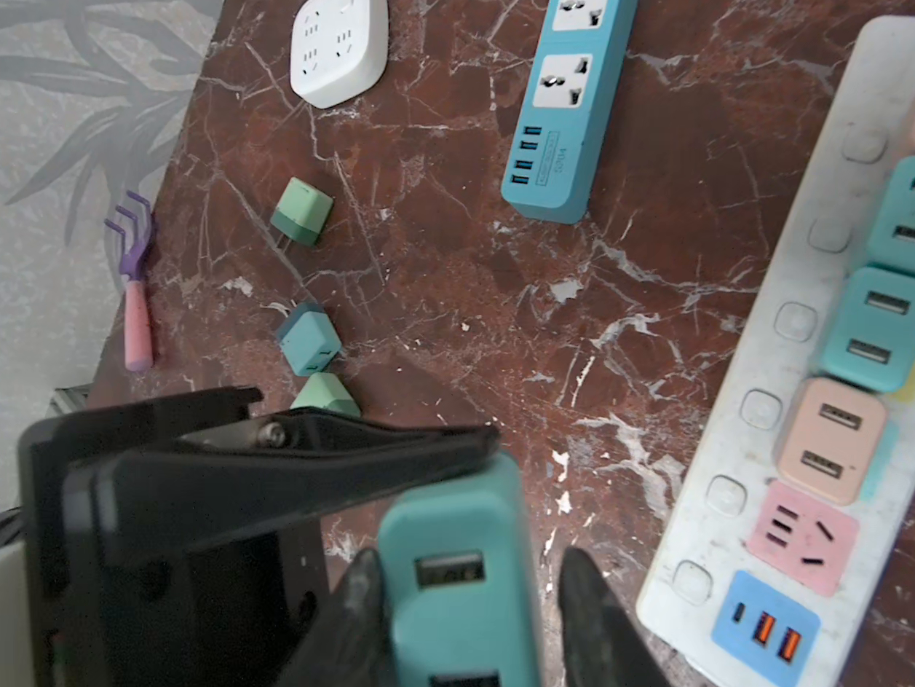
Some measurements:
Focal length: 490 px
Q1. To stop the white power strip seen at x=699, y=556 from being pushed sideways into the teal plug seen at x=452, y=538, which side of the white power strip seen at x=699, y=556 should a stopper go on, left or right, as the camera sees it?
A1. left

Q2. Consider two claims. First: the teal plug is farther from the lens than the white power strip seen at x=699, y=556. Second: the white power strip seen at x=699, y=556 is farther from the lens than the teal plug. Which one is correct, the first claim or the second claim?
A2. the second claim

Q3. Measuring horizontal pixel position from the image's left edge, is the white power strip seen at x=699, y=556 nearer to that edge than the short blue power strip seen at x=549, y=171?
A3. no

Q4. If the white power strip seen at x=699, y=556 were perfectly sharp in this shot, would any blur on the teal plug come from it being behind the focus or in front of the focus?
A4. in front of the focus

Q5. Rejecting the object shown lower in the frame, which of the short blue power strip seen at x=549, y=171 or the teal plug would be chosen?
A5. the short blue power strip

